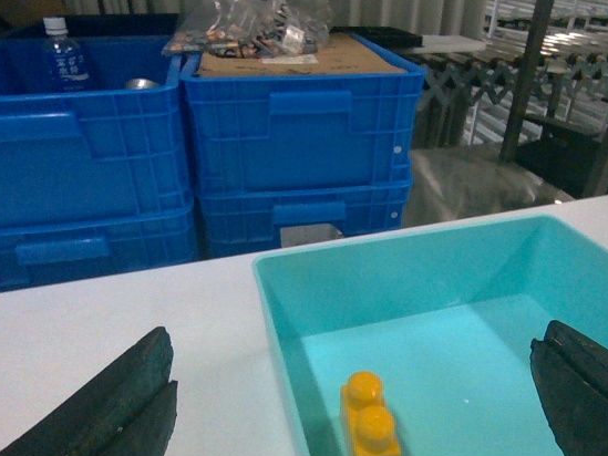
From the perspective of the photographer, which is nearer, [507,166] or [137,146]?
[137,146]

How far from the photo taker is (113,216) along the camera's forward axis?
1.869 feet

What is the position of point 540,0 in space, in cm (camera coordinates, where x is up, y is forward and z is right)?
(66.1, 127.8, 68.6)

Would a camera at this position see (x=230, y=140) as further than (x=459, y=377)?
Yes

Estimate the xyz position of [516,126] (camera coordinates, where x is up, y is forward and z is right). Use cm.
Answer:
(33.4, 145.3, 69.9)

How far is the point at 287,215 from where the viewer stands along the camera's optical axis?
0.644 meters

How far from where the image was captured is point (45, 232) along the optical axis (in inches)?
21.94

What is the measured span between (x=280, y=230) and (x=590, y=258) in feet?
1.304

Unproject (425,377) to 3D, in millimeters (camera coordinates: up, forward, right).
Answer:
(-136, 401, 110)

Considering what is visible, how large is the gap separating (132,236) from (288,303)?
0.268 meters

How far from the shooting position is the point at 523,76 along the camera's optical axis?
138.2 centimetres

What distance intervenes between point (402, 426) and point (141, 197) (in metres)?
0.403

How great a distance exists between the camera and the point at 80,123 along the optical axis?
0.501 meters

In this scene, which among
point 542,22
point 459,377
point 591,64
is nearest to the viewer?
point 459,377

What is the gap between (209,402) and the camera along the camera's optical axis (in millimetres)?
384

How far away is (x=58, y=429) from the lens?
0.232 feet

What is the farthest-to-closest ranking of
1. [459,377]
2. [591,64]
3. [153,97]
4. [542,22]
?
[591,64] → [542,22] → [153,97] → [459,377]

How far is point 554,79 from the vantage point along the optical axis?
1687mm

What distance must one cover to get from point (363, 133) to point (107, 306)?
0.386 metres

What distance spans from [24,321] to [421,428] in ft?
1.355

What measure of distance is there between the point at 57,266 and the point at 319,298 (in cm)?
36.2

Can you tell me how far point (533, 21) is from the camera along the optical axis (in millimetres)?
1323

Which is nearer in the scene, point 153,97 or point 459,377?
point 459,377
